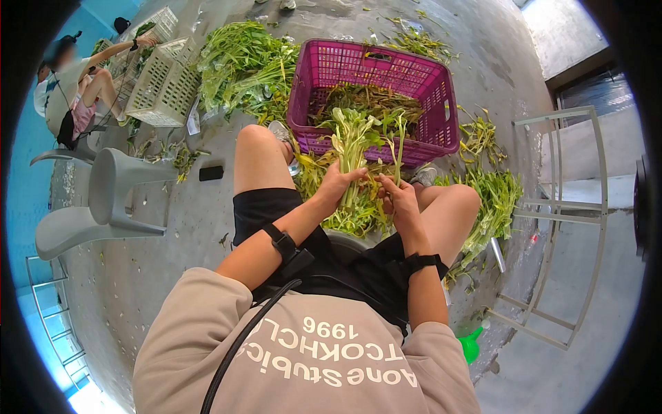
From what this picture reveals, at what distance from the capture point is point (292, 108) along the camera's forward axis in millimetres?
630

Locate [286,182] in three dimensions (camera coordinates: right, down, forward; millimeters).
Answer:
(-95, -59, 478)

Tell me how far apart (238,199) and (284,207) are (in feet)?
0.352

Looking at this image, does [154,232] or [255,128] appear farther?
[154,232]

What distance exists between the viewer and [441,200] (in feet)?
1.617

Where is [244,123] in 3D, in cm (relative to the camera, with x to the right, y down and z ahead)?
(-43.7, -44.2, 98.3)

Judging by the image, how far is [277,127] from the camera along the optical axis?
3.090ft

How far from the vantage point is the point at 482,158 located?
3.401 ft

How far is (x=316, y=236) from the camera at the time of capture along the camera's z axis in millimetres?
509

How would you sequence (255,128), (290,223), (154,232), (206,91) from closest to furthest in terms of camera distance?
(290,223), (255,128), (206,91), (154,232)

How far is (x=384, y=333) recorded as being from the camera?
0.301 metres

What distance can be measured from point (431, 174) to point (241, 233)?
35.60 inches

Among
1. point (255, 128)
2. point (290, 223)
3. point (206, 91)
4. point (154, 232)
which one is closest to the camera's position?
point (290, 223)

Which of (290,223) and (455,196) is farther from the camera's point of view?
(455,196)

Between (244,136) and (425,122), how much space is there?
85.8 centimetres

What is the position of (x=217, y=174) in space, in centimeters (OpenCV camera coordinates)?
(-57.9, -17.5, 98.9)

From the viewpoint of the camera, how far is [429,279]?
0.374 meters

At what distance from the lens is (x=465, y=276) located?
3.345ft

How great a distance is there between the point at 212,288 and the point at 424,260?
0.395 m

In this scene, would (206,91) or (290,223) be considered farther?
(206,91)

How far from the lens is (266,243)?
378 mm

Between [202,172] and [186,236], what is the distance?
369mm

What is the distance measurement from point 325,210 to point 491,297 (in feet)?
4.569
